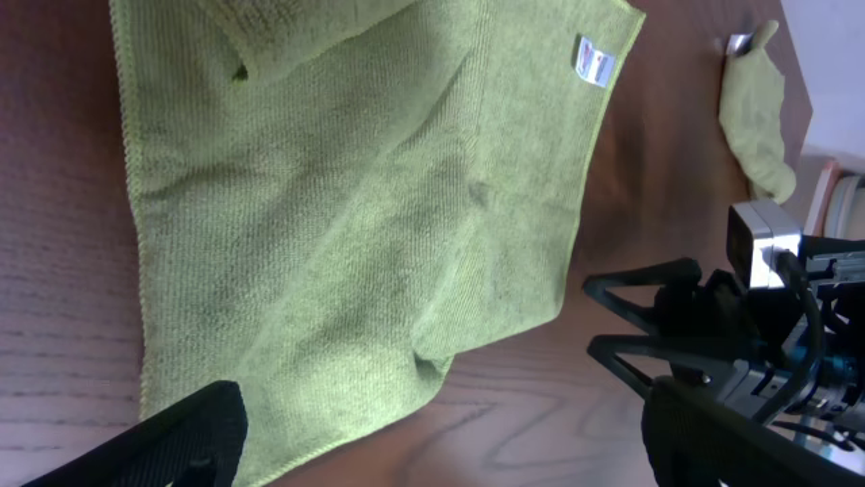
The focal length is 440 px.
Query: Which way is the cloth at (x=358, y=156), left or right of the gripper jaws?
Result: Left.
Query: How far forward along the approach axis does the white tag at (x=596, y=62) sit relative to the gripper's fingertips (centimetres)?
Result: 27.2 cm.
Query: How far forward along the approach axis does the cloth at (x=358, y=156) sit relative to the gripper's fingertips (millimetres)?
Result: 128 mm.
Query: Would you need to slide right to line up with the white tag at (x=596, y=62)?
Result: Yes.
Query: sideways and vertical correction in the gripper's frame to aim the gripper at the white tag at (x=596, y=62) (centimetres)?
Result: Right: 11.6 cm; up: 5.1 cm.
